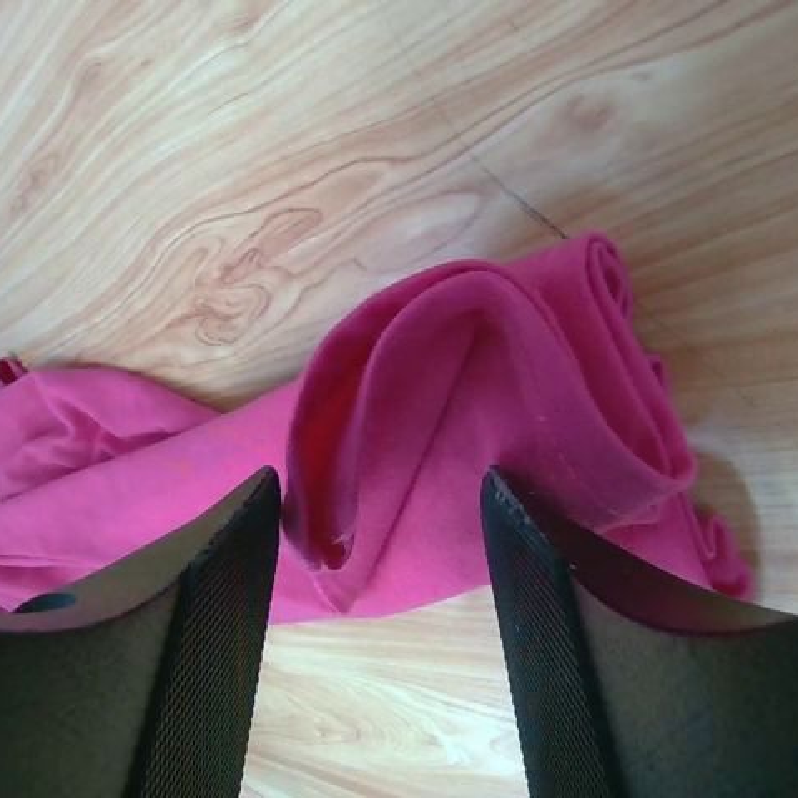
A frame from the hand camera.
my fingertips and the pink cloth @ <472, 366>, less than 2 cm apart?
No.

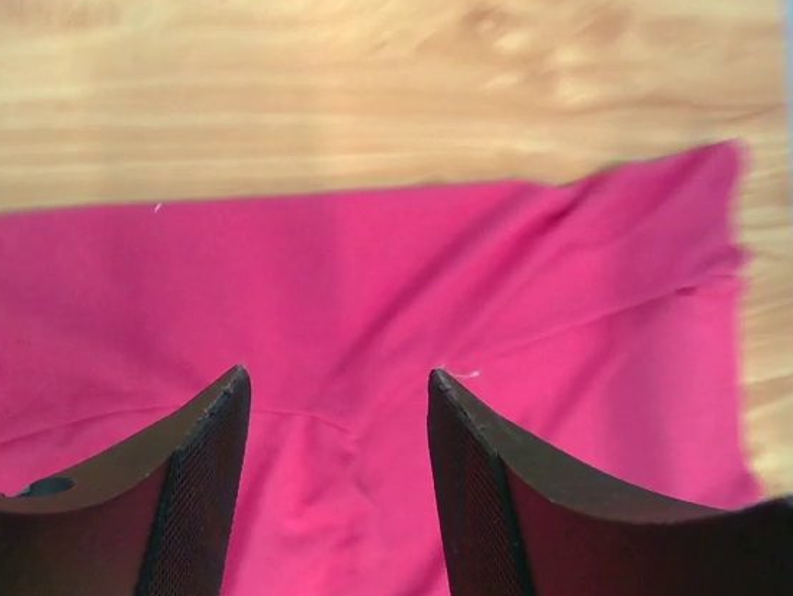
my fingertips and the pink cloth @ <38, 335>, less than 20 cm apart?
Yes.

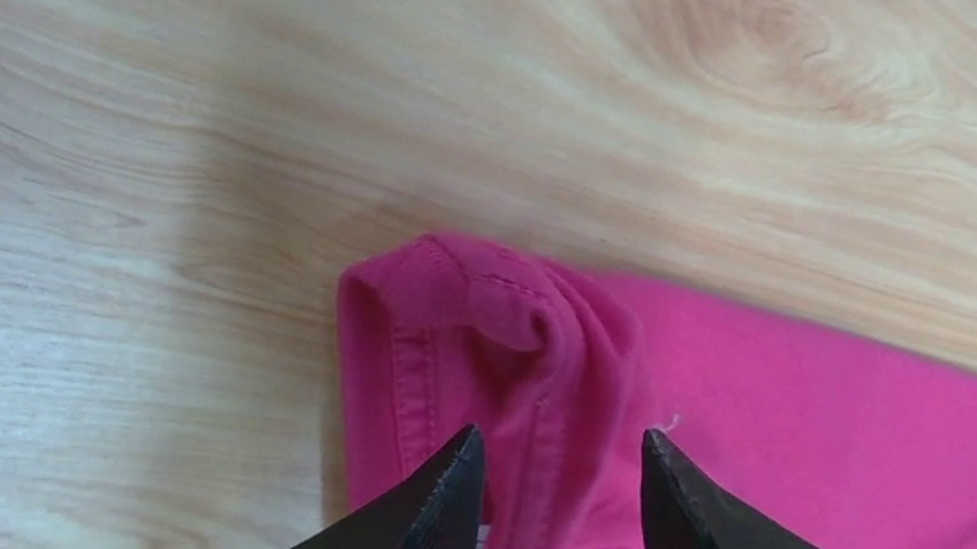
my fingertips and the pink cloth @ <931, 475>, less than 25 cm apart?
Yes.

